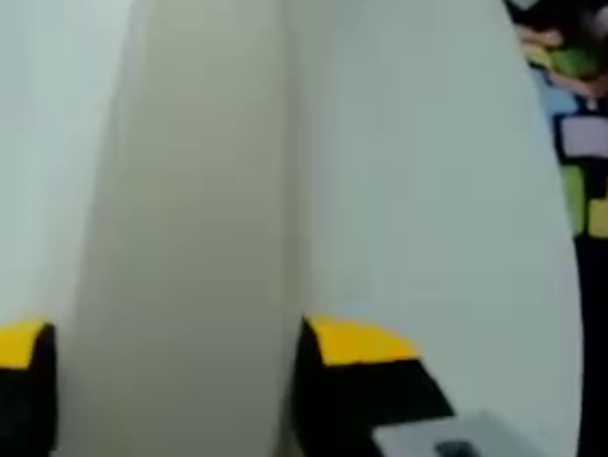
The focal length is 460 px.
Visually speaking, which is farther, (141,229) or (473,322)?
(473,322)

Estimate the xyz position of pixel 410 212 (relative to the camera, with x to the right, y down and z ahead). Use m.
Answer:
(0.041, -0.005, 0.171)

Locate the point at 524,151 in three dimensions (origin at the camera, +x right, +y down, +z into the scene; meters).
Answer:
(0.114, -0.031, 0.208)

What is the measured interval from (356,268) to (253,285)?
0.175 ft

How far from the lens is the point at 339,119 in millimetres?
171

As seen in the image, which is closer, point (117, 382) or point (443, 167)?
point (117, 382)

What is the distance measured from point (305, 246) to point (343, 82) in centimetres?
7.1

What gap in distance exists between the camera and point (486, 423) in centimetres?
7.3

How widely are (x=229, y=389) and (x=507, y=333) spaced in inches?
4.95

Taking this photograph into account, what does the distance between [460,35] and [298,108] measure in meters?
0.12

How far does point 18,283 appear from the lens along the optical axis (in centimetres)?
11.4

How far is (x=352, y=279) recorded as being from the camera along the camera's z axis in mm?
155

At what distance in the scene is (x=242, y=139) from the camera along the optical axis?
0.12m

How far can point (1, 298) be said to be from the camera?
0.11 m

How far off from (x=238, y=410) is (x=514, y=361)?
0.417ft

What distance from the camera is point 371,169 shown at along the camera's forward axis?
16.9 centimetres

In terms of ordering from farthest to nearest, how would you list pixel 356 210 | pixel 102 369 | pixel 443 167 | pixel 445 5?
1. pixel 445 5
2. pixel 443 167
3. pixel 356 210
4. pixel 102 369

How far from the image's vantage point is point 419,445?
0.07m

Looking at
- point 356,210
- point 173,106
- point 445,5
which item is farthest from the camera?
point 445,5

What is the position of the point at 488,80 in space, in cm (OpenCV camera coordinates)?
(10.0, -6.9, 21.3)

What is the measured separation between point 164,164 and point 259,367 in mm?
58

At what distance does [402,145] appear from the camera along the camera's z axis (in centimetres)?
17.8

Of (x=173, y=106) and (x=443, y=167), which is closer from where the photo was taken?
(x=173, y=106)
